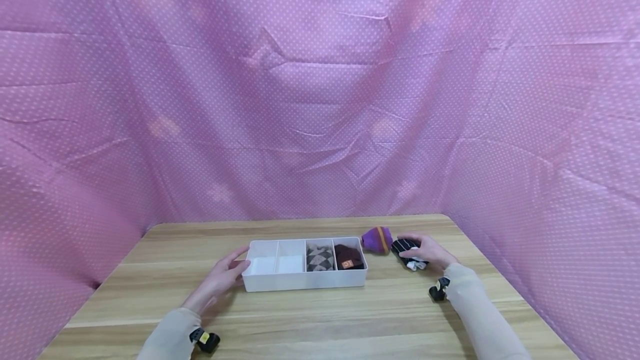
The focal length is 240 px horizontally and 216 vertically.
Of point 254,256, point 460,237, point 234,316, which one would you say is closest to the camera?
point 234,316

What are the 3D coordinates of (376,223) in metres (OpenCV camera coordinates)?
(0.173, 0.160, 0.804)

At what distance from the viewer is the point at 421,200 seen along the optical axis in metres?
0.835

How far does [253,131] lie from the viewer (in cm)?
67.6

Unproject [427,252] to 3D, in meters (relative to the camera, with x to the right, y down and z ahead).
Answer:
(0.254, 0.196, 0.592)

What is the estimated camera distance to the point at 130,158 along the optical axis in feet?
2.159

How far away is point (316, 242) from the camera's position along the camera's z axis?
25.79 inches

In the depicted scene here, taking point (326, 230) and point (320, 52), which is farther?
point (326, 230)

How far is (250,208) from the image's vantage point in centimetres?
80.1

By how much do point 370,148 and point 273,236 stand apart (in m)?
0.414

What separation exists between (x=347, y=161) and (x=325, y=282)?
379 mm

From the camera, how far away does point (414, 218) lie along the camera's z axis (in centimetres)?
84.2

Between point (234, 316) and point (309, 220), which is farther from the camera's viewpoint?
point (309, 220)

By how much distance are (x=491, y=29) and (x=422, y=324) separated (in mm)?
776

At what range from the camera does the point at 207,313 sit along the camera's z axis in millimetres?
526

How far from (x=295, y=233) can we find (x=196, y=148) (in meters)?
0.396

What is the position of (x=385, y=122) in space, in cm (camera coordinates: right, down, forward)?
(17.6, -18.5, 69.4)

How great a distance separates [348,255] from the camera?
0.600m

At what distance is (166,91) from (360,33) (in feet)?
1.603

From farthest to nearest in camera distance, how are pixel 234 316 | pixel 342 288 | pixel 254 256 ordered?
pixel 254 256, pixel 342 288, pixel 234 316

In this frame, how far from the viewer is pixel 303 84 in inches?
23.20

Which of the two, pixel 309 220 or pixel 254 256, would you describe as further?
pixel 309 220

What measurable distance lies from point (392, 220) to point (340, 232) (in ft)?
0.684
